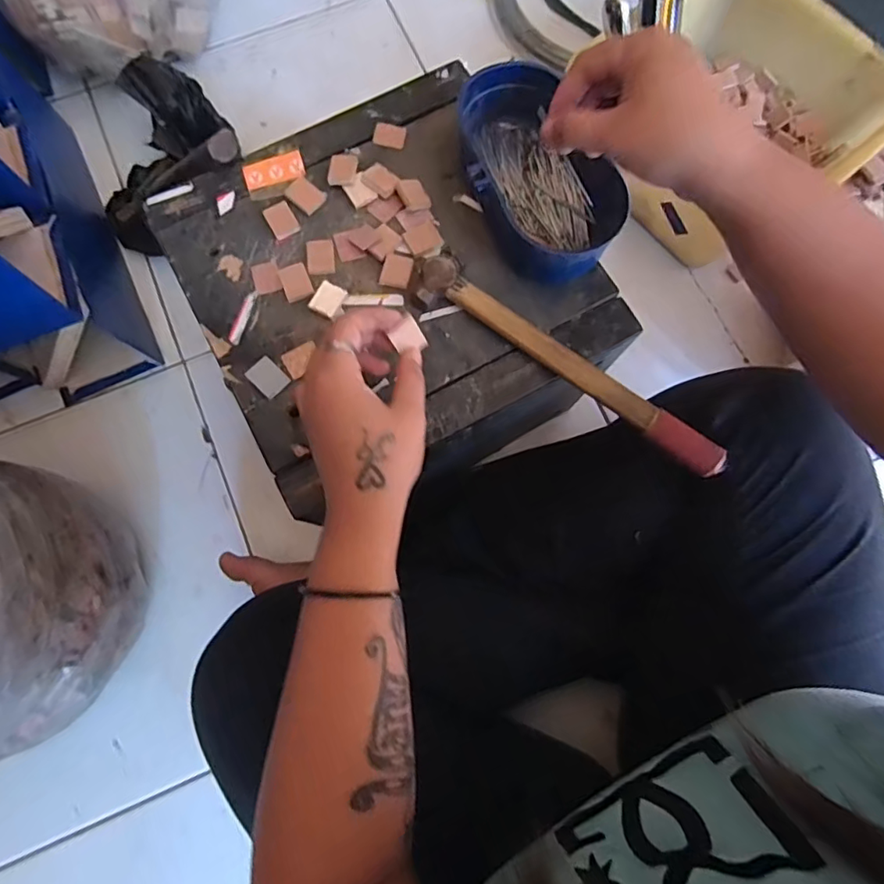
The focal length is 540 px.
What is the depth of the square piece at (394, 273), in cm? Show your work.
Endpoints: (401, 254), (392, 288)
True size ≈ 2.5 cm
Apparent size = √((401 - 392)² + (288 - 254)²) = 35 px
Distance = focal length · true size / apparent size = 540 · 2.5 / 35 = 38.6 cm
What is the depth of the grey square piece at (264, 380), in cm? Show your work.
Endpoints: (254, 364), (281, 391)
True size ≈ 2.7 cm
Apparent size = √((281 - 254)² + (391 - 364)²) = 38 px
Distance = focal length · true size / apparent size = 540 · 2.7 / 38 = 38.4 cm
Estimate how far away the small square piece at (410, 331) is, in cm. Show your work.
Endpoints: (402, 318), (423, 350)
True size ≈ 2.4 cm
Apparent size = √((423 - 402)² + (350 - 318)²) = 38 px
Distance = focal length · true size / apparent size = 540 · 2.4 / 38 = 34.1 cm
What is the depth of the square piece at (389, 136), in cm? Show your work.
Endpoints: (373, 132), (405, 140)
True size ≈ 2.6 cm
Apparent size = √((405 - 373)² + (140 - 132)²) = 33 px
Distance = focal length · true size / apparent size = 540 · 2.6 / 33 = 42.5 cm
